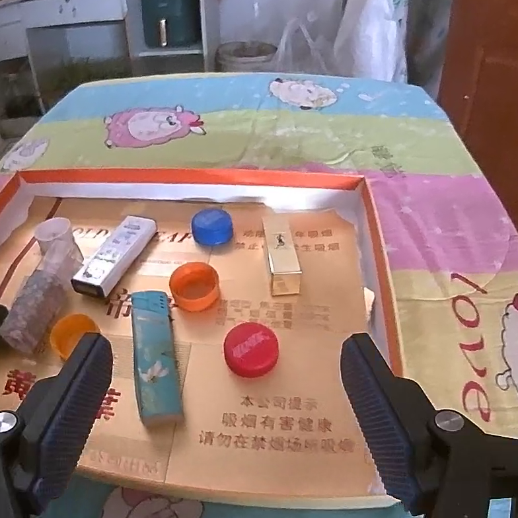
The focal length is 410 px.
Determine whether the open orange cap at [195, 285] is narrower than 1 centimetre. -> No
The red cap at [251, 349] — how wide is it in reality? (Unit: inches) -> ~1.2 inches
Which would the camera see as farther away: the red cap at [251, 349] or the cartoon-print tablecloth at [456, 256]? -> The cartoon-print tablecloth
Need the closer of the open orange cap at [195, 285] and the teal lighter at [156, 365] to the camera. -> The teal lighter
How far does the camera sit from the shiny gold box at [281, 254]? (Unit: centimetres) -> ~25.0 centimetres
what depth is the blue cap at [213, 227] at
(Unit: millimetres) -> ~286 millimetres
